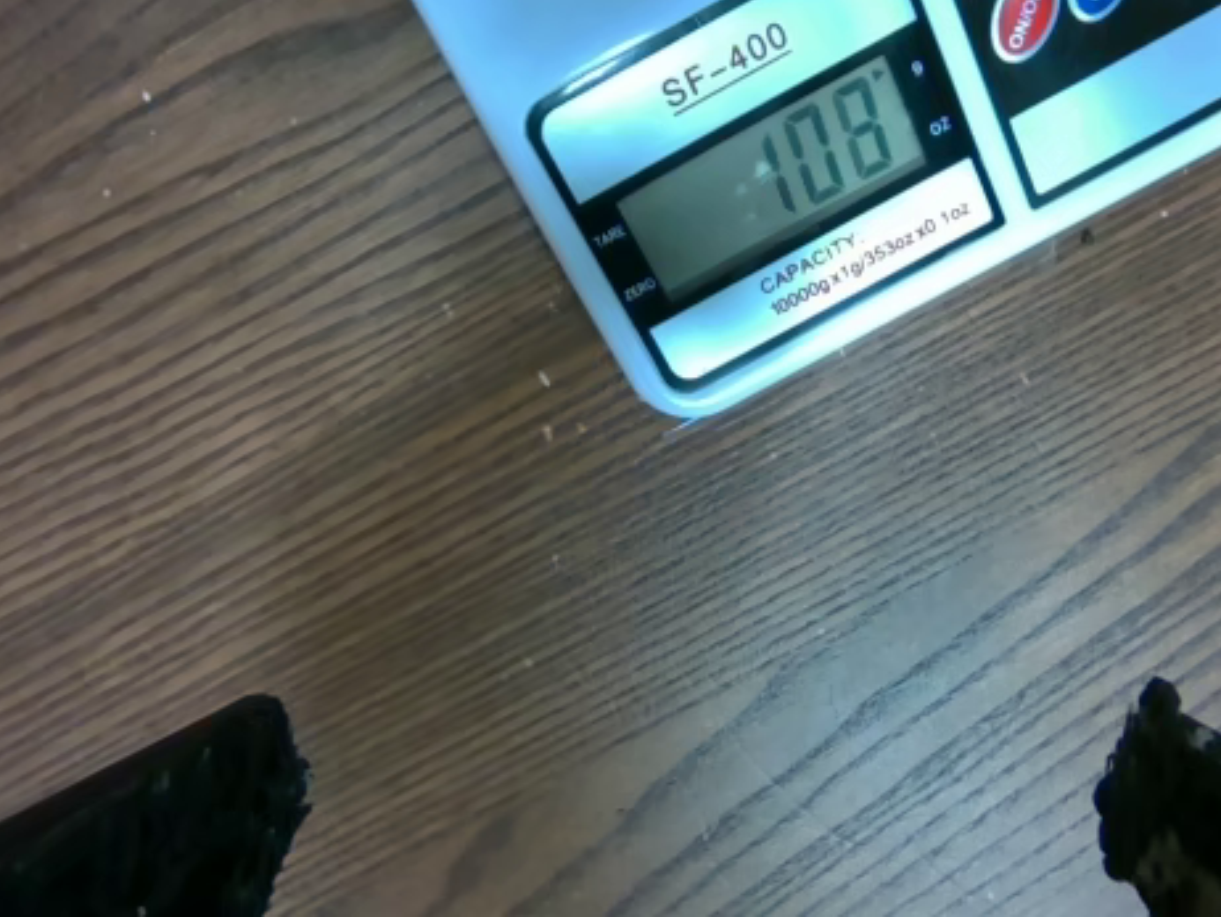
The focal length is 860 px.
How wide does the display near x=775, y=178 measure? Report lengths in millimeters. I'd say 20 mm.
Please estimate the real-world length of the display near x=775, y=178, taking its longest visible dimension. Report lengths in millimeters. Estimated 51 mm.
What's the camera depth reading for the display near x=775, y=178? Report lengths in millimeters. The depth is 147 mm.
